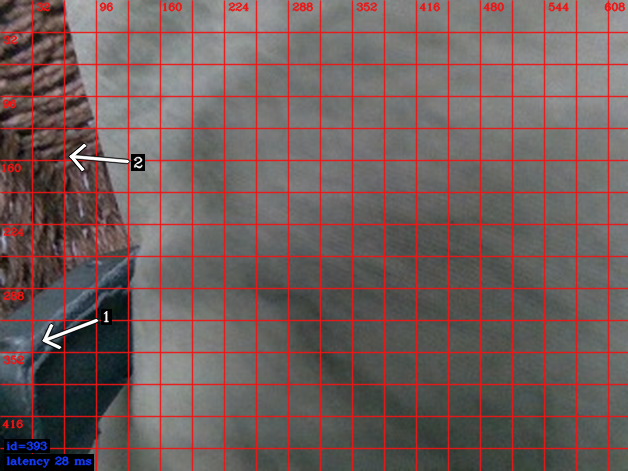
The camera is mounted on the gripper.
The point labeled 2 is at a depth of 0.185 m.
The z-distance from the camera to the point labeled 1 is 0.060 m.
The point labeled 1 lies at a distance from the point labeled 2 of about 0.151 m.
